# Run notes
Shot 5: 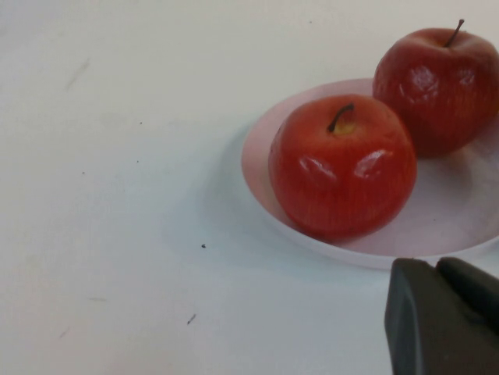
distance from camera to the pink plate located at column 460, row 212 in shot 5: 11.3 inches
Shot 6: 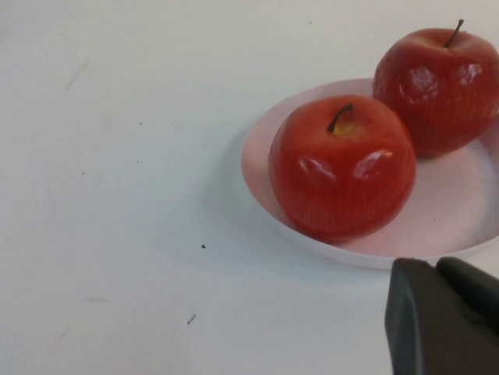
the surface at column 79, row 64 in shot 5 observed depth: 20.0 inches
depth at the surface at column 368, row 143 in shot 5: 8.9 inches
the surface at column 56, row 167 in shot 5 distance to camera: 14.8 inches
